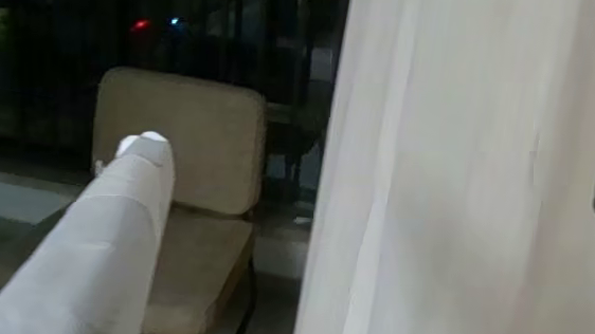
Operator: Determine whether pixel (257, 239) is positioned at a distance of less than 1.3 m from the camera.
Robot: No.
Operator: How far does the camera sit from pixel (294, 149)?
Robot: 2.2 m.
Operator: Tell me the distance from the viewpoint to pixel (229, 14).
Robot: 2.1 m.
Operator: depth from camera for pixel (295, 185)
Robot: 2.3 m.
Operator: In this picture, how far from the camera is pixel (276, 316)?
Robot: 2.1 m.
